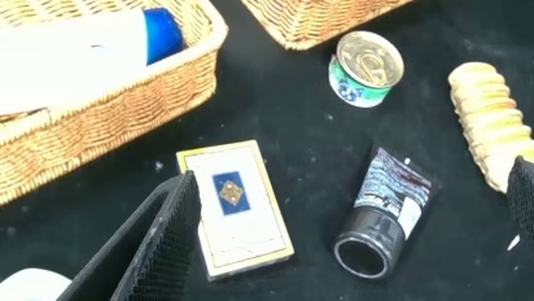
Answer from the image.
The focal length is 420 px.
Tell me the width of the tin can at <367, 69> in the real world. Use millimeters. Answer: About 61 millimeters across.
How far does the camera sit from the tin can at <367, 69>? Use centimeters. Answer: That's 37.3 centimeters.
